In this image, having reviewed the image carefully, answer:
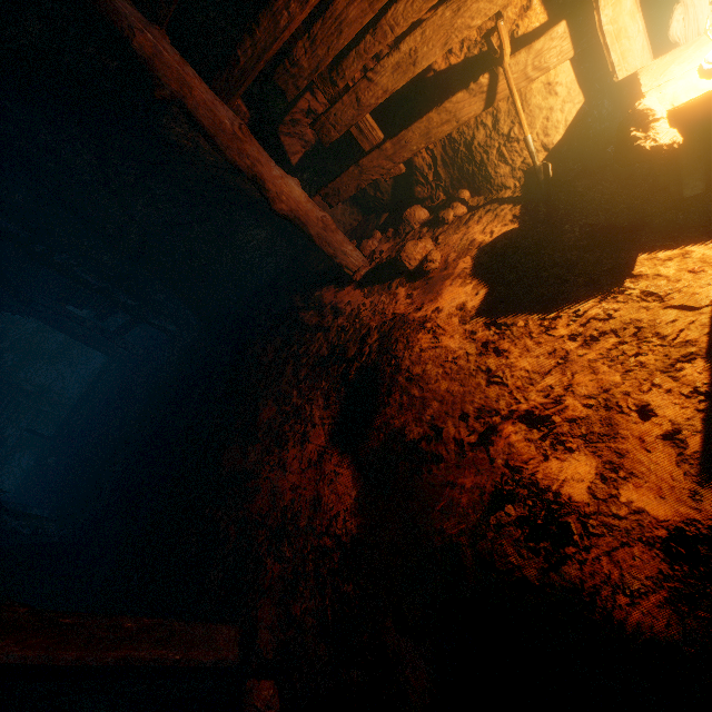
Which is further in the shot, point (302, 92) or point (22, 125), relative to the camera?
point (22, 125)

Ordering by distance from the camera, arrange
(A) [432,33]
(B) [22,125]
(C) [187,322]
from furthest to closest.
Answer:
1. (C) [187,322]
2. (B) [22,125]
3. (A) [432,33]

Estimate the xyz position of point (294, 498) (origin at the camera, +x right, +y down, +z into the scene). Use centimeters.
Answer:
(-55, 128, 318)

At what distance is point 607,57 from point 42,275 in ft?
35.4

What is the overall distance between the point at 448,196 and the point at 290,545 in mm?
3894

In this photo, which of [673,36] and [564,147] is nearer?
[673,36]

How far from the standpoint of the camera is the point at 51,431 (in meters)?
12.5

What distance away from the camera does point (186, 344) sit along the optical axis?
7711mm

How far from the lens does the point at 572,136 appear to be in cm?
289

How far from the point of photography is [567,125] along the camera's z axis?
9.31 ft

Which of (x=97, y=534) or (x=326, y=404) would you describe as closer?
(x=326, y=404)

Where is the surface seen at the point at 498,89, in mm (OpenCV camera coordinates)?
(1121, -2089, 2791)

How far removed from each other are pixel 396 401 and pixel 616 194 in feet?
7.22

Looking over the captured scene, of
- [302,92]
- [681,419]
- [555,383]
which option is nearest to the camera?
[681,419]

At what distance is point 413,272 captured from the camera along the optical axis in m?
3.89

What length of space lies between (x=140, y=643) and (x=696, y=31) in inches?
196

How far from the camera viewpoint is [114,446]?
286 inches

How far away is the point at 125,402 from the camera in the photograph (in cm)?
872

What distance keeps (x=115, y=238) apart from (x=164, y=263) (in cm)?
84

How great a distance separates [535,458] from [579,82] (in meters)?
2.80

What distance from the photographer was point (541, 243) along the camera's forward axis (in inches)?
108

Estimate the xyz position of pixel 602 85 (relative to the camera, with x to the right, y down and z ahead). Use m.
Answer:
(1.91, -2.10, 2.77)

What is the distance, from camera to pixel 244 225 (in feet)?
19.1
